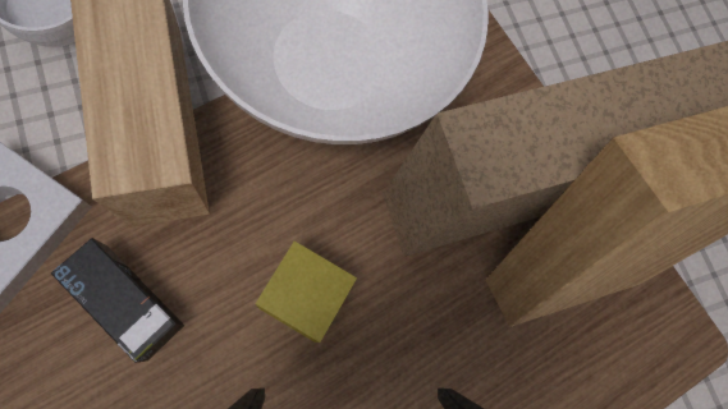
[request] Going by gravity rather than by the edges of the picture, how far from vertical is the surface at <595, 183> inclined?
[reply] 0 deg.
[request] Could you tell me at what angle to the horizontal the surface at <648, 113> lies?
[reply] 0 deg.
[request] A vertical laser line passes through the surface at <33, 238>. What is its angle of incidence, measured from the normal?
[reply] 0 deg.
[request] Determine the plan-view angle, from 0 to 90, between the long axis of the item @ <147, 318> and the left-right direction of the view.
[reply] 43 deg.
